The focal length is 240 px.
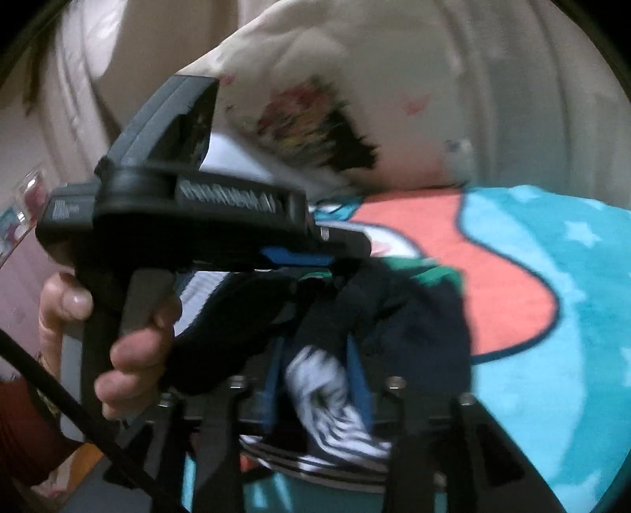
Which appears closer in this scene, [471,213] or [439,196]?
[471,213]

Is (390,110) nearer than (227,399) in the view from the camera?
No

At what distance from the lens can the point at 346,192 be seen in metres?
0.333

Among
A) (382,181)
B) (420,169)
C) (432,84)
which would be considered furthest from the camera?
(382,181)

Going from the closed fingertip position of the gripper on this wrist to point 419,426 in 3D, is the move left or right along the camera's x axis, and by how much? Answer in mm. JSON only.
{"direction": "right", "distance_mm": 31}

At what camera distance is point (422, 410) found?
6.2 cm

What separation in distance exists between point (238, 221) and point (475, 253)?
0.656 feet

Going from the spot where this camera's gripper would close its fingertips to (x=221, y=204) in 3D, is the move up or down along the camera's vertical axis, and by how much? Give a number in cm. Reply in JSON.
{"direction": "up", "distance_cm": 5.6}

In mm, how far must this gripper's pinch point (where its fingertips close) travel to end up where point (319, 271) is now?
54

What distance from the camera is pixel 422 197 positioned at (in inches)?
10.55

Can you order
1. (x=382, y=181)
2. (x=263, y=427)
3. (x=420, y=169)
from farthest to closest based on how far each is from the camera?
(x=382, y=181)
(x=420, y=169)
(x=263, y=427)

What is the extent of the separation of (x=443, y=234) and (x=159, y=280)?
0.231 meters

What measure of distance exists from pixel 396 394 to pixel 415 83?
0.831ft

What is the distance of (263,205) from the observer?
0.069m

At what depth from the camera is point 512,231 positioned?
0.176 m

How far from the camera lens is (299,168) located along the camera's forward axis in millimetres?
321

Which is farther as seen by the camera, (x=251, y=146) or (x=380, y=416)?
(x=251, y=146)

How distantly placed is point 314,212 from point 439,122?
202 mm

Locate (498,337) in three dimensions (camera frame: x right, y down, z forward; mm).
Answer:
(121, 43, 119)

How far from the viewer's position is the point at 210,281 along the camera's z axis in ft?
0.791

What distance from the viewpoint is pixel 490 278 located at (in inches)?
6.09

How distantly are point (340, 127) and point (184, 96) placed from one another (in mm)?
189

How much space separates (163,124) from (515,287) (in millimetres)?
244

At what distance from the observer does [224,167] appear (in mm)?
308

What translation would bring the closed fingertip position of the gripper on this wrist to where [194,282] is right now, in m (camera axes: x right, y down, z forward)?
(-0.128, -0.025, 0.109)

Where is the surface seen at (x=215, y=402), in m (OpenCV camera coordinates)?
(-0.032, 0.043, 0.067)

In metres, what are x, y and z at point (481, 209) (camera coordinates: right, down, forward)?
(0.187, -0.069, 0.214)
